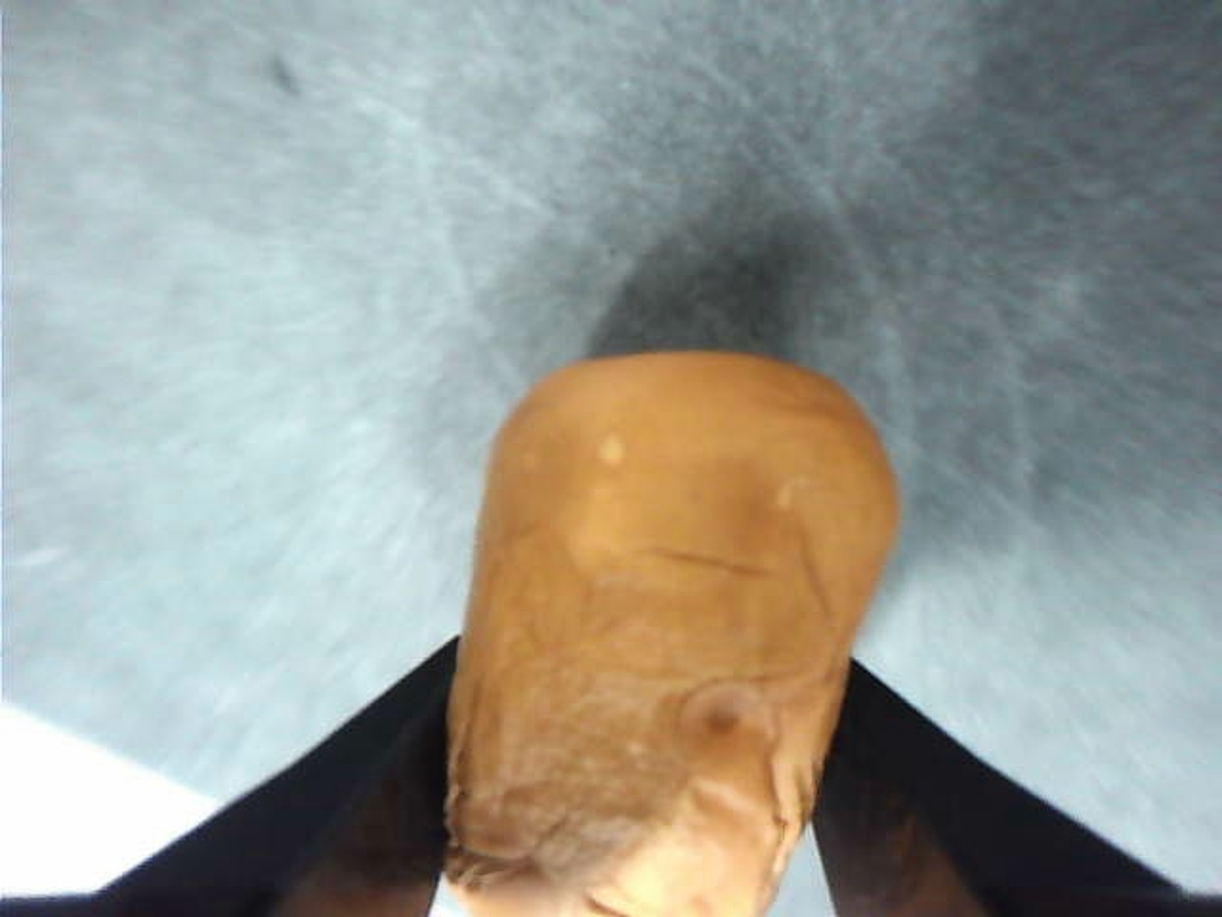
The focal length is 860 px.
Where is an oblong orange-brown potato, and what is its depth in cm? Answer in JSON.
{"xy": [690, 520], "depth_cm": 8.7}
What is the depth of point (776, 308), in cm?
12.4
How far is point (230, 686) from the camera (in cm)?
16.7
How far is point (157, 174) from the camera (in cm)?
12.5
